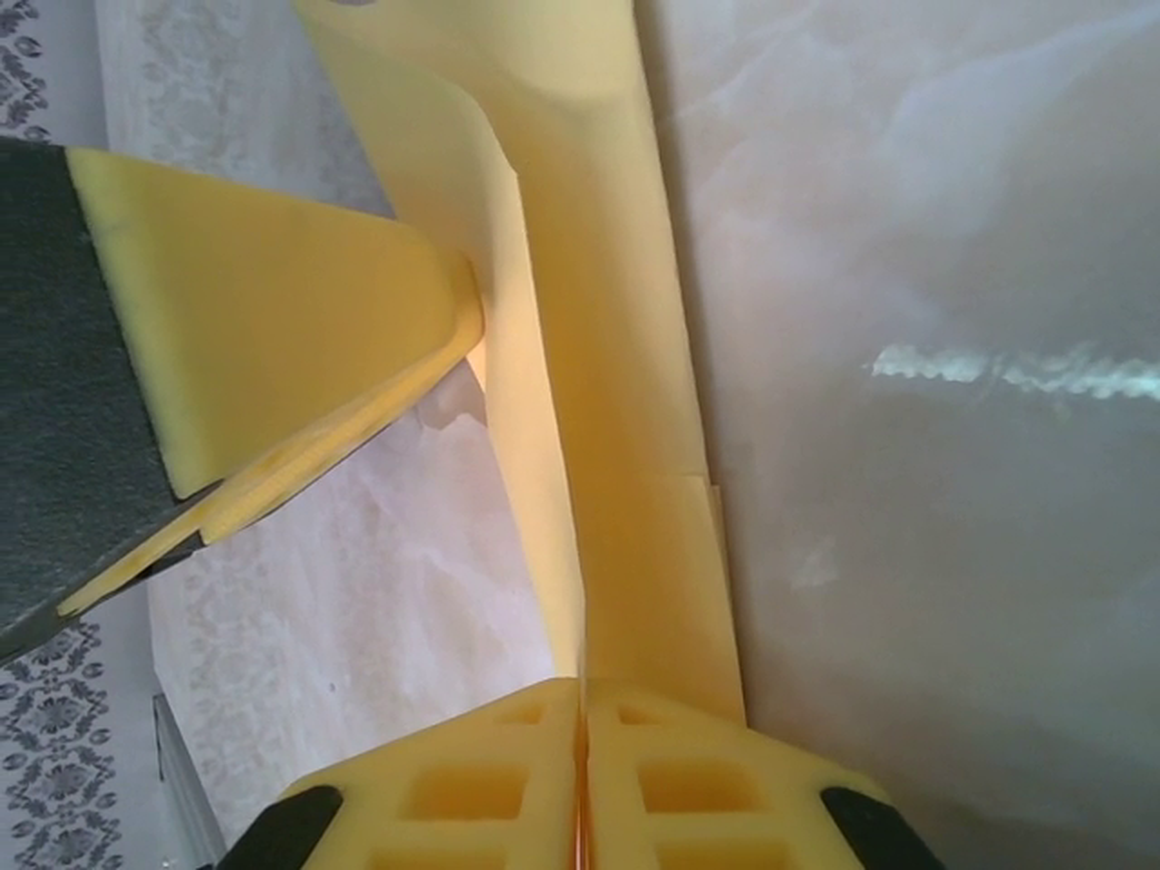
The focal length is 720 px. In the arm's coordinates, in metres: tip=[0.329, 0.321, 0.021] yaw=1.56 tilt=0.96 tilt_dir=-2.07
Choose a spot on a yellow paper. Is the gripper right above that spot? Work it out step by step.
Yellow paper: at (441, 80)
Going straight down, the gripper lands at: (652, 688)
Offset right in the picture ≈ -0.024 m
Offset up in the picture ≈ 0.087 m
Picture right, in the arm's axes = (cos(yaw), sin(yaw)) = (cos(1.56), sin(1.56)) = (0.011, 1.000)
Picture up, in the arm's axes = (-sin(yaw), cos(yaw)) = (-1.000, 0.011)
Move = offset right × picture right + offset up × picture up = -0.024 × (0.011, 1.000) + 0.087 × (-1.000, 0.011) = (-0.087, -0.023) m
New position = tip + move = (0.329, 0.321) + (-0.087, -0.023) = (0.242, 0.298) m
Length of the move = √((-0.087)² + (-0.023)²) = 0.090 m
Lined up (within 0.02 m)? 0.090 ≥ 0.02, so no
